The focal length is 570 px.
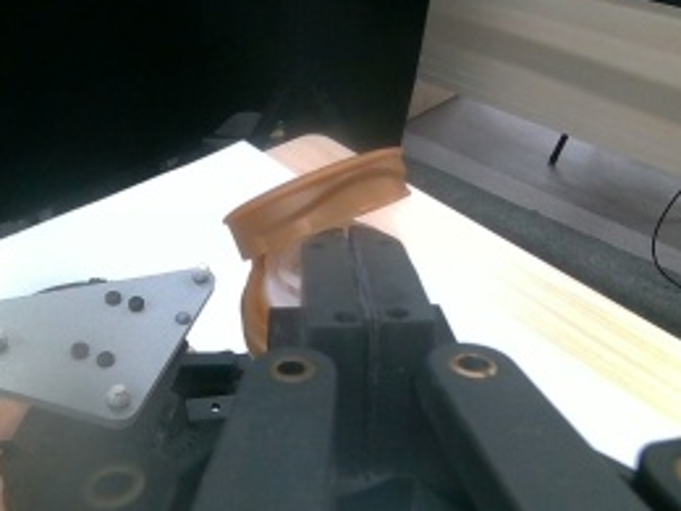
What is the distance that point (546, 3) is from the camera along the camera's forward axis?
1.38 meters

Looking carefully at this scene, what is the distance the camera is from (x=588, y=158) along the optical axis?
191.5cm

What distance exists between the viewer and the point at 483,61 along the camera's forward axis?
1586mm

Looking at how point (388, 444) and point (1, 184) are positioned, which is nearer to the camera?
point (388, 444)

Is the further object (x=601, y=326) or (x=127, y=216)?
(x=127, y=216)

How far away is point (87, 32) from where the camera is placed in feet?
2.84

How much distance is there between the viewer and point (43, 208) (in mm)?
975

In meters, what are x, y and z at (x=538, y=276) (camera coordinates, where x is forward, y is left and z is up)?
(0.498, -0.166, -0.017)

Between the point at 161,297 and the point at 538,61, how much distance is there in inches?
59.93

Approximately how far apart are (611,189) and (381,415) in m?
1.89

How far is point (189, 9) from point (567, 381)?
0.87 m

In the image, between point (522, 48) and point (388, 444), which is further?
point (522, 48)

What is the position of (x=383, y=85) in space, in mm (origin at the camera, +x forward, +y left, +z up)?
(1415, -105, 423)

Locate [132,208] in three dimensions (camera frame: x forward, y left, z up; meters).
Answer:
(0.526, 0.198, 0.045)

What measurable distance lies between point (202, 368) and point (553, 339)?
12.66 inches

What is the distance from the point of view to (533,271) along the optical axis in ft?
1.65

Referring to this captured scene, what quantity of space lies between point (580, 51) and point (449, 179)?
552mm

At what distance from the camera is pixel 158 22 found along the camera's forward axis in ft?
3.08

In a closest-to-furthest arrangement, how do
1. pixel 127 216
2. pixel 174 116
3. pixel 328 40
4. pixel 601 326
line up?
pixel 601 326
pixel 127 216
pixel 174 116
pixel 328 40

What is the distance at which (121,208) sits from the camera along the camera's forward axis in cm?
52.5

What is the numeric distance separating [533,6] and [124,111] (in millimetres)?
1014

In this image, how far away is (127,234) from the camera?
0.49m

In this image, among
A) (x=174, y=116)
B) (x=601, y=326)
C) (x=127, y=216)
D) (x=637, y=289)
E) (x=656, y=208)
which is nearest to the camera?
(x=601, y=326)
